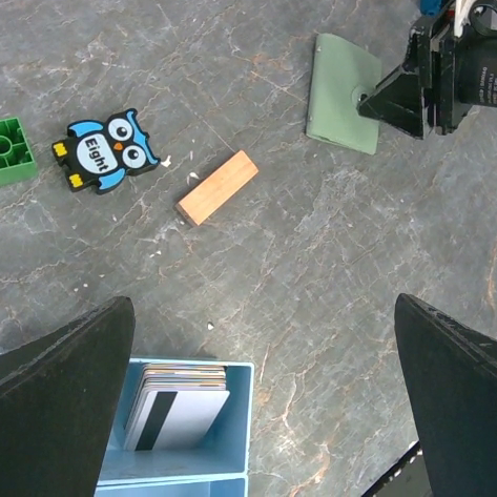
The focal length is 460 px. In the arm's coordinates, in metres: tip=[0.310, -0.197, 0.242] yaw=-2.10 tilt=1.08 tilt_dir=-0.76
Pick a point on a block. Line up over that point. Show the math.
Block: at (236, 171)
Going straight down, the gripper lands at: (152, 311)
Offset right in the image ~ 0.065 m
Offset up in the image ~ 0.117 m
Image right, in the arm's axes = (cos(yaw), sin(yaw)) = (cos(-2.10), sin(-2.10)) = (-0.505, -0.863)
Image up, in the arm's axes = (-sin(yaw), cos(yaw)) = (0.863, -0.505)
Move = offset right * image right + offset up * image up = 0.065 * (-0.505, -0.863) + 0.117 * (0.863, -0.505) = (0.068, -0.115) m
Goal = tip + move = (0.310, -0.197) + (0.068, -0.115) = (0.378, -0.312) m
Distance to move = sqrt(0.068**2 + (-0.115)**2) = 0.134 m
Already lined up (within 0.02 m)? 0.134 >= 0.02, so no
